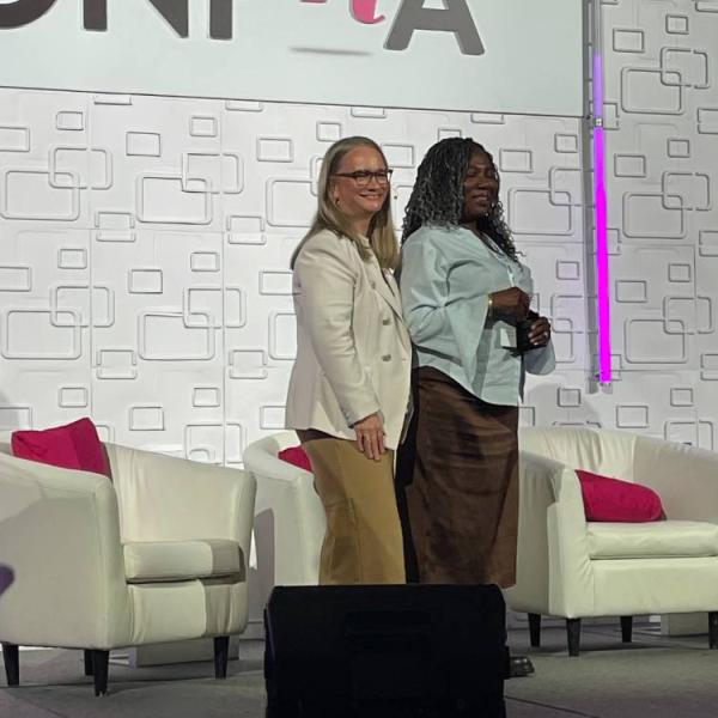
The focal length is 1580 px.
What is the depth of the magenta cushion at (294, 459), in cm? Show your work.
Edge pixels: (278, 453), (311, 467)
Physical size: about 12.0 cm
Size in pixels = sqrt((311 - 278)^2 + (467 - 453)^2) = 36 px
Depth = focal length * physical size / size in pixels = 1580 * 12.0 / 36 = 526.7 cm
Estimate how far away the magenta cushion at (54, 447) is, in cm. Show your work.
Edge pixels: (10, 437), (108, 458)
Physical size: about 31.2 cm
Size in pixels = sqrt((108 - 10)^2 + (458 - 437)^2) = 100 px
Depth = focal length * physical size / size in pixels = 1580 * 31.2 / 100 = 493.0 cm
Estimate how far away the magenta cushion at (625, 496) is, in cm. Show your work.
Edge pixels: (582, 499), (660, 499)
Physical size: about 26.6 cm
Size in pixels = 660 - 582 = 78 px
Depth = focal length * physical size / size in pixels = 1580 * 26.6 / 78 = 538.8 cm
